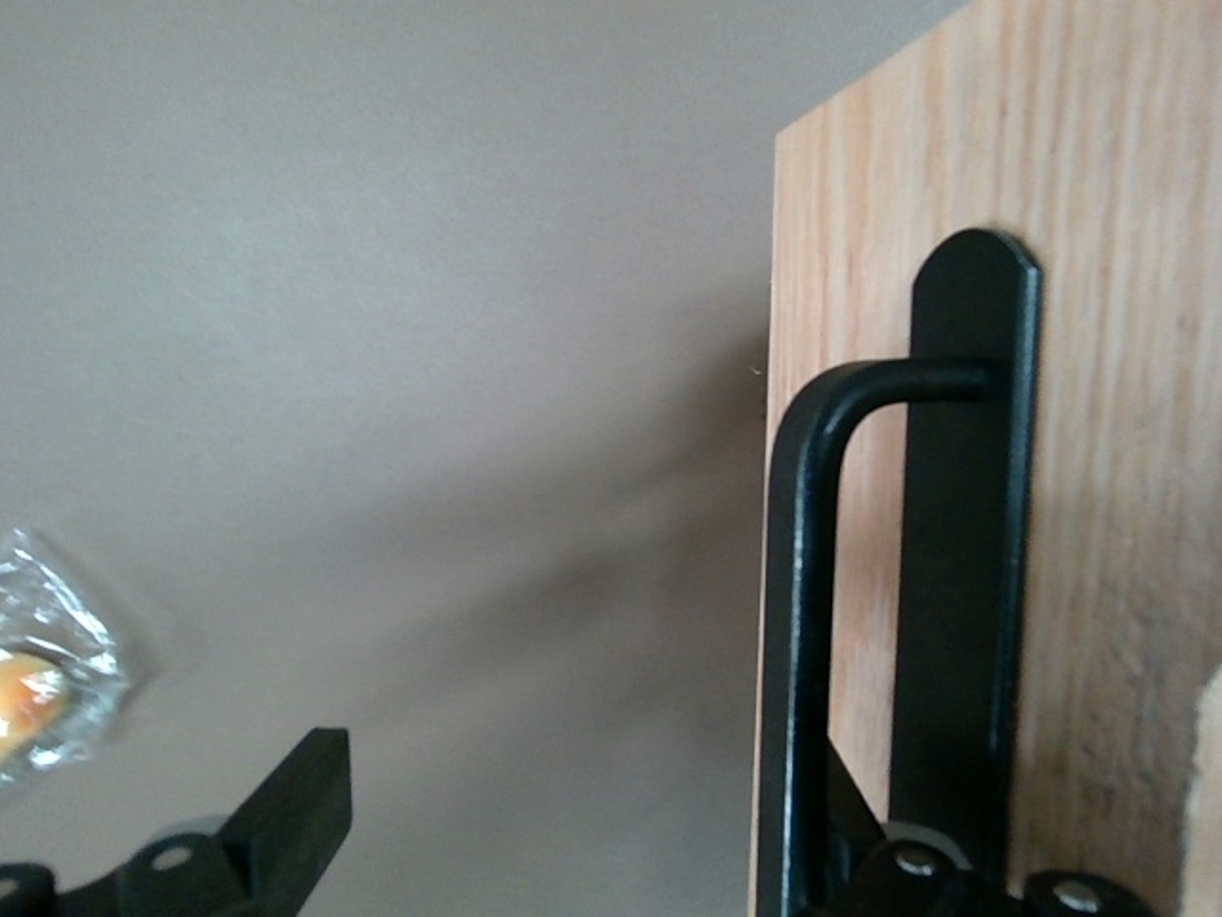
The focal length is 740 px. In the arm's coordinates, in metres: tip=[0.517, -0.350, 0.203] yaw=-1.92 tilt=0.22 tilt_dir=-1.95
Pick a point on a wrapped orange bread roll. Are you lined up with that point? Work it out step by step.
Wrapped orange bread roll: pixel (37, 692)
Going straight down, the gripper lands at: (499, 508)
Gap right in the image ≈ -0.195 m
Gap up in the image ≈ -0.064 m
Image right, in the arm's axes = (cos(yaw), sin(yaw)) = (cos(-1.92), sin(-1.92)) = (-0.342, -0.940)
Image up, in the arm's axes = (-sin(yaw), cos(yaw)) = (0.940, -0.342)
Move = gap right * image right + gap up * image up = -0.195 * (-0.342, -0.940) + (-0.064) * (0.940, -0.342) = (0.007, 0.205) m
New position = tip + move = (0.517, -0.350) + (0.007, 0.205) = (0.524, -0.145) m
Length of the move = sqrt(0.007^2 + 0.205^2) = 0.205 m
Lined up (within 0.02 m)? 0.205 >= 0.02, so no
